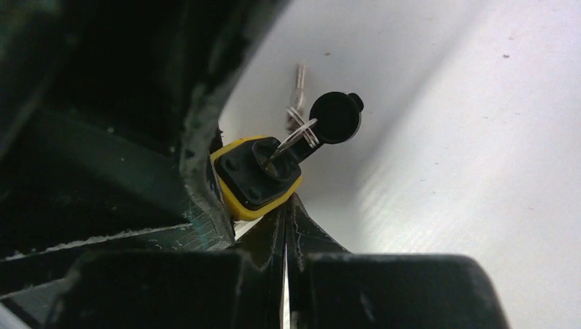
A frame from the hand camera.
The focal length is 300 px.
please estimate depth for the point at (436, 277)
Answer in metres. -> 0.033 m
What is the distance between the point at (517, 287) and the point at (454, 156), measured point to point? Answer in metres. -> 0.072 m
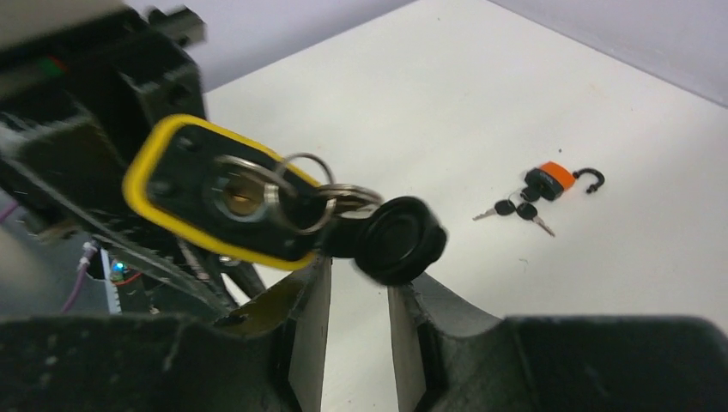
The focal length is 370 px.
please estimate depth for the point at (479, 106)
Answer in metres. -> 0.583 m
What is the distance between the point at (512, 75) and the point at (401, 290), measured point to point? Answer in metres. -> 0.625 m
